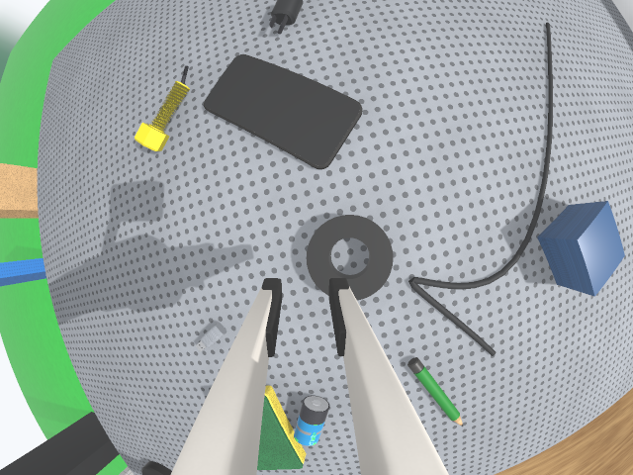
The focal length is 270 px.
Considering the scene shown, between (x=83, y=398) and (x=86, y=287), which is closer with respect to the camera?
(x=86, y=287)

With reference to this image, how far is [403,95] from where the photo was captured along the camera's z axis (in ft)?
0.695

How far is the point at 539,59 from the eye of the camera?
0.602 feet

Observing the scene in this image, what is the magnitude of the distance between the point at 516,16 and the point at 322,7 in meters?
0.240

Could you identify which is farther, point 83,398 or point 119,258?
point 83,398

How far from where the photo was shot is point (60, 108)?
28.4 cm

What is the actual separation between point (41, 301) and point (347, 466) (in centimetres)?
238.1

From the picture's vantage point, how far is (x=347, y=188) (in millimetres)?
222

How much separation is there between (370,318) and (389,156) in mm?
139

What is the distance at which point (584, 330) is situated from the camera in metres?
0.187

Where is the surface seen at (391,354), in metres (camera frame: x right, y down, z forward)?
(0.067, 0.106, 0.222)

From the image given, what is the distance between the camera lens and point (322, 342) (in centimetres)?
23.0

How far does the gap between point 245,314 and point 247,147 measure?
15.4 centimetres

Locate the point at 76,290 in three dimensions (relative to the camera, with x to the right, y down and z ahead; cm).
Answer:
(-35.3, 7.8, 28.2)

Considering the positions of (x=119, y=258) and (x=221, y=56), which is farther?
(x=119, y=258)

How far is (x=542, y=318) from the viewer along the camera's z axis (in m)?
0.198

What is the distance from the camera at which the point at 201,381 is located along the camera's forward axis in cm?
25.2
